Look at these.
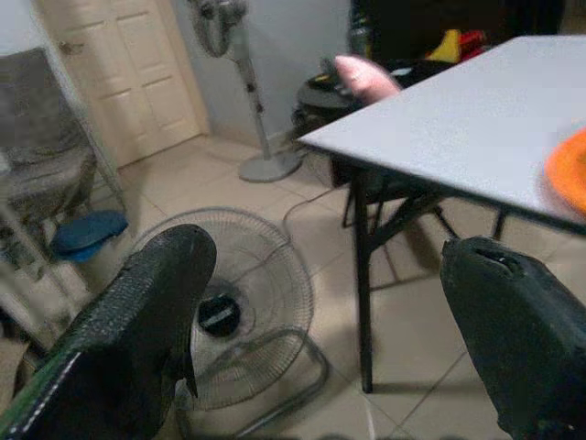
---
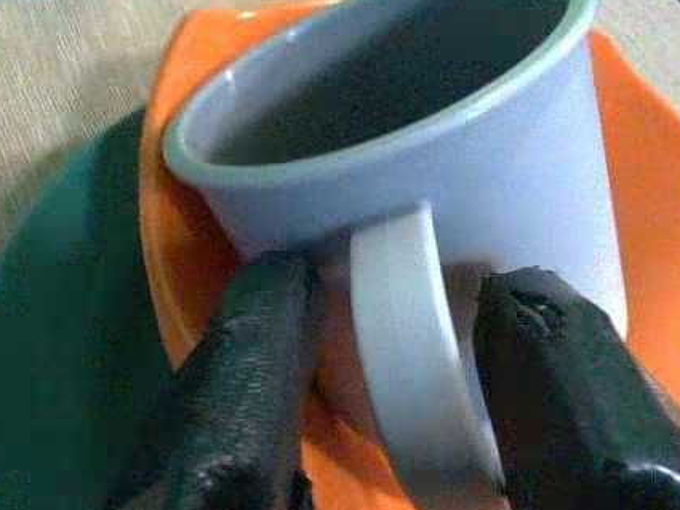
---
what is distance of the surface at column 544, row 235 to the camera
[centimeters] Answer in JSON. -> {"estimate_cm": 11.0}
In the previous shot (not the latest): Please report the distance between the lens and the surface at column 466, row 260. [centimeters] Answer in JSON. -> {"estimate_cm": 8.6}
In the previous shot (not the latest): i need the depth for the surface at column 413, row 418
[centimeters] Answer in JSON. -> {"estimate_cm": 85.8}
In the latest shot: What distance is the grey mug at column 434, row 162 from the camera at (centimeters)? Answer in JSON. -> {"estimate_cm": 9.2}
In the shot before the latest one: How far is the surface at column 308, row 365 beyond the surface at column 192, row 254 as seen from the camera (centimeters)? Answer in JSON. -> {"estimate_cm": 91.6}
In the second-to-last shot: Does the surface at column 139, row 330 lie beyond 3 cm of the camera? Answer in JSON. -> {"estimate": true}
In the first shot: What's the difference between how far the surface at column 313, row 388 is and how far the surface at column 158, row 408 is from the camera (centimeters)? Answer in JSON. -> {"estimate_cm": 87.6}
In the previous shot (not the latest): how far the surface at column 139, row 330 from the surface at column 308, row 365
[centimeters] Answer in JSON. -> {"estimate_cm": 101.9}
